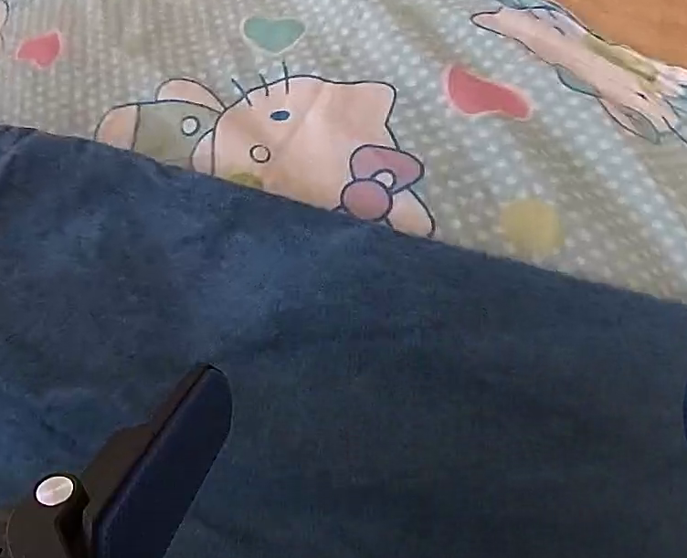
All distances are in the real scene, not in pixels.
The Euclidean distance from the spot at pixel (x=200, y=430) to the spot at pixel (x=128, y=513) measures 2.8 centimeters.
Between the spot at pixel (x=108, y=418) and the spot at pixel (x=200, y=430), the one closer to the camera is the spot at pixel (x=200, y=430).
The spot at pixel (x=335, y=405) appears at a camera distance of 14.5 centimeters.
